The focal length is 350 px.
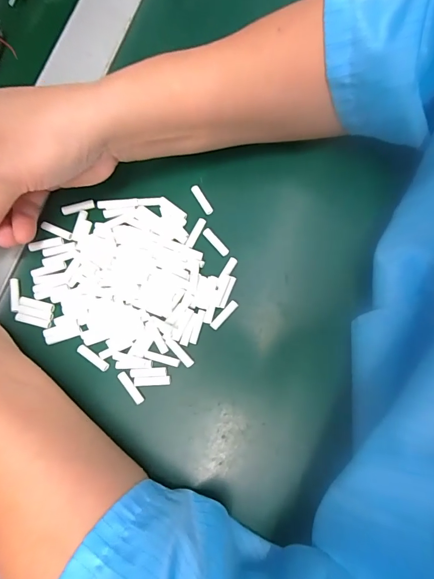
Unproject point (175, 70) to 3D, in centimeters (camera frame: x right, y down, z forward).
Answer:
(-2.3, -12.4, 20.9)

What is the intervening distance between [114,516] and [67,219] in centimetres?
19.4

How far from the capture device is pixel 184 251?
241 millimetres

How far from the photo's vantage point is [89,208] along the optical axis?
10.12 inches

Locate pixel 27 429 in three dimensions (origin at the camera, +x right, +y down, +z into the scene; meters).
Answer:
(-0.090, 0.067, 0.164)

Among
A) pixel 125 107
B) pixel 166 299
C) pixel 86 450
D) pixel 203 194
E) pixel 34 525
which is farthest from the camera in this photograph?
pixel 203 194

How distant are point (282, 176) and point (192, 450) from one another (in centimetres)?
19.9

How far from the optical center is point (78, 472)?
16.1cm

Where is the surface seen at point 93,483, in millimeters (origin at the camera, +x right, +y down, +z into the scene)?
(-58, 92, 159)

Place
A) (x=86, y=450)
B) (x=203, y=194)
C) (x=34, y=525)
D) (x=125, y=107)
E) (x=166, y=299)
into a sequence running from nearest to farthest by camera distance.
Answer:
(x=34, y=525) → (x=86, y=450) → (x=125, y=107) → (x=166, y=299) → (x=203, y=194)

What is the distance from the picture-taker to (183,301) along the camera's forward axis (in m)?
0.230

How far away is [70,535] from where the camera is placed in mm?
143

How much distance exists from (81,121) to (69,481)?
181 mm

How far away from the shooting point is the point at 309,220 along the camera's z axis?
25.4 cm

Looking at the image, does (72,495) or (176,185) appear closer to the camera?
(72,495)

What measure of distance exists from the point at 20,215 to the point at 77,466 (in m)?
0.160

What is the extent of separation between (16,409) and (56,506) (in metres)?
0.051

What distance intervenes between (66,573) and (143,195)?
219 mm

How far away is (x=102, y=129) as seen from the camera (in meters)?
0.201

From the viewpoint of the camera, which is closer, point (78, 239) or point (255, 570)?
point (255, 570)

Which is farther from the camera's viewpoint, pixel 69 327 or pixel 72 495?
pixel 69 327

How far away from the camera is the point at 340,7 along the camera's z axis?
202mm

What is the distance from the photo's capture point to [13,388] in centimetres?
18.0
